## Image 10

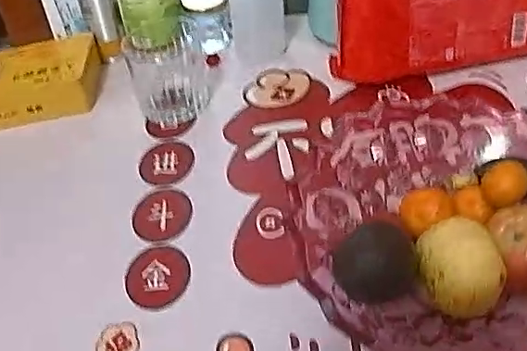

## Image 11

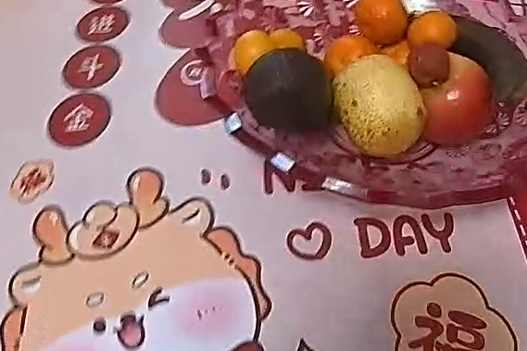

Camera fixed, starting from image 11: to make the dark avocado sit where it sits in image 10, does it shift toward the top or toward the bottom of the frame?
toward the bottom
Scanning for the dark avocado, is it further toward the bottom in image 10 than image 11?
yes
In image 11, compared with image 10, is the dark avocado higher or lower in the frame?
higher
